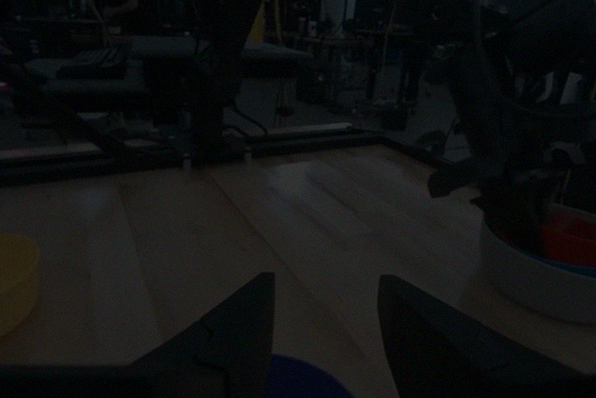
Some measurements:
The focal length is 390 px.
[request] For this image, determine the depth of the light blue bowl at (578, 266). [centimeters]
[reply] 34.9 centimetres
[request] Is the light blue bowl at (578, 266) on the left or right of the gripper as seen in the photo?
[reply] right
